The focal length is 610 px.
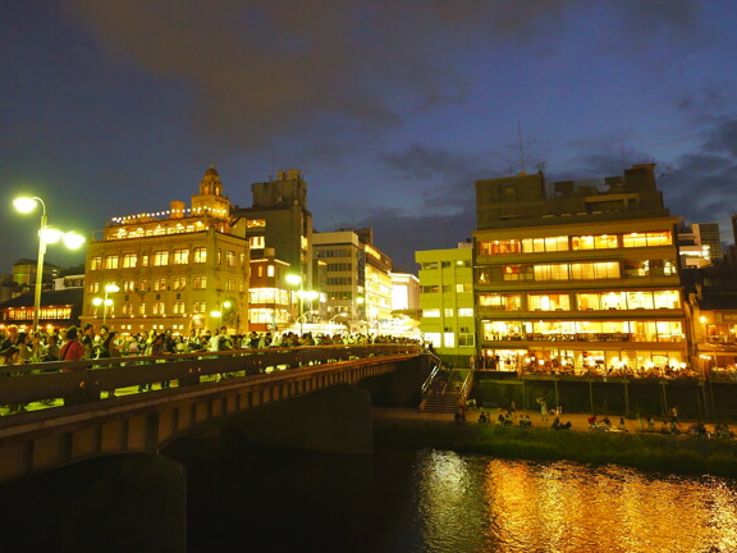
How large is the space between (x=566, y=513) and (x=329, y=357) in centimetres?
1533

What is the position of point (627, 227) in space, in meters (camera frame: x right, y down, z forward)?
(27.64, -5.54, 69.80)

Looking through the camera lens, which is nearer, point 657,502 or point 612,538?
point 612,538

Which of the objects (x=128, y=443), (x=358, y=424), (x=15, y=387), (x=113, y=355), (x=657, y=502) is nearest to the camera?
(x=15, y=387)

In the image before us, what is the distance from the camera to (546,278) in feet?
234

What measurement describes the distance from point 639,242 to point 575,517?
1734 inches

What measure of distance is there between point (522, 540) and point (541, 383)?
33.4 m

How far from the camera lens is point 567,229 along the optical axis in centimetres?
7163

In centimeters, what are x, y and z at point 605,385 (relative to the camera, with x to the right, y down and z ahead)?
(2105, 968, 5922)

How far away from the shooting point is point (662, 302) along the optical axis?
2656 inches

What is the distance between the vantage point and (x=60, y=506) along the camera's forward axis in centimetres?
1913

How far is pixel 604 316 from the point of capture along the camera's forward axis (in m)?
68.5

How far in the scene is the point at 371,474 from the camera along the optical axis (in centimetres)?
4107

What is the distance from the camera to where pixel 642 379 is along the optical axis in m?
57.9

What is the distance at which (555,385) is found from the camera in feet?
194

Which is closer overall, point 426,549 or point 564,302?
point 426,549

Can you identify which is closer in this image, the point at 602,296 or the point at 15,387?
the point at 15,387

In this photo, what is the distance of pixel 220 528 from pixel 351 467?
14645 millimetres

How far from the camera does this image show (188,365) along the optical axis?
2110 centimetres

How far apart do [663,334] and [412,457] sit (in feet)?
113

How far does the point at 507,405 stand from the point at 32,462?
5009 centimetres

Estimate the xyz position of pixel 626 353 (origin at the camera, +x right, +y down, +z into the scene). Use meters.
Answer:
(26.00, 7.71, 67.22)

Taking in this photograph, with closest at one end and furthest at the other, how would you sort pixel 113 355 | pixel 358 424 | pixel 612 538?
1. pixel 113 355
2. pixel 612 538
3. pixel 358 424
